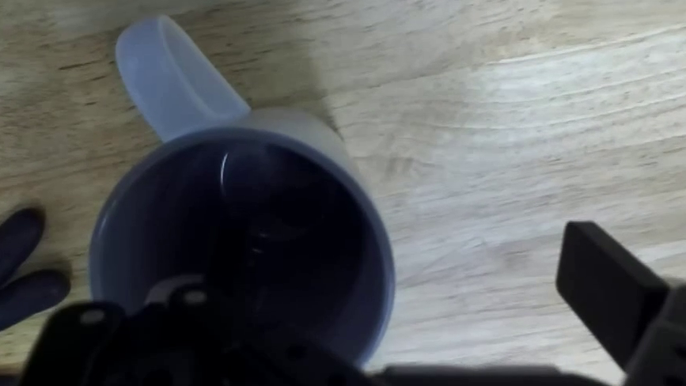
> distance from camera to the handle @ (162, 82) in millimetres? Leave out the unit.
165
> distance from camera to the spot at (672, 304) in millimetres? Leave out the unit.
119
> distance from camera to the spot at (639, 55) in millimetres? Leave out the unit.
268
